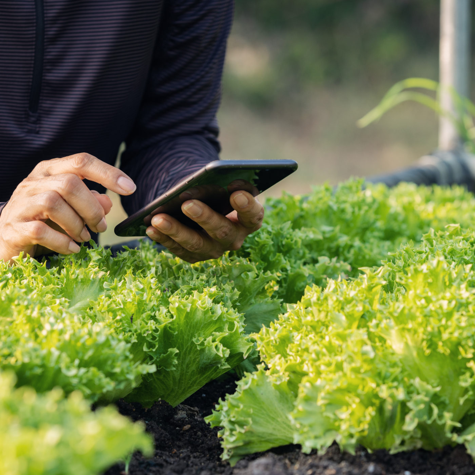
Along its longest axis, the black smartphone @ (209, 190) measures 15.9 centimeters.
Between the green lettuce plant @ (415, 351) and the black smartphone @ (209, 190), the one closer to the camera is the green lettuce plant.
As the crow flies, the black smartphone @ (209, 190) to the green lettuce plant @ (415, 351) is 22.7 centimeters.
